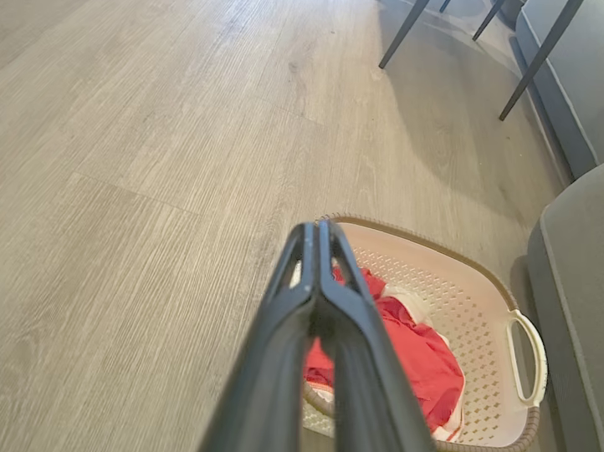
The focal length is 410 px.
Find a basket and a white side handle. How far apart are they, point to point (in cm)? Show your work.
Basket: pixel (461, 291), depth ≈ 55.7 cm
White side handle: pixel (517, 317), depth ≈ 49.8 cm
Difference across the image ≈ 5.3 cm
Depth difference = 55.7 - 49.8 = 5.9 cm
Distance = sqrt(difference across the image^2 + depth difference^2) = sqrt(5.3^2 + 5.9^2) = 7.9 cm
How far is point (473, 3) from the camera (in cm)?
169.8
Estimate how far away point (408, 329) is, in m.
0.544
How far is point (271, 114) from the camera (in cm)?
80.3
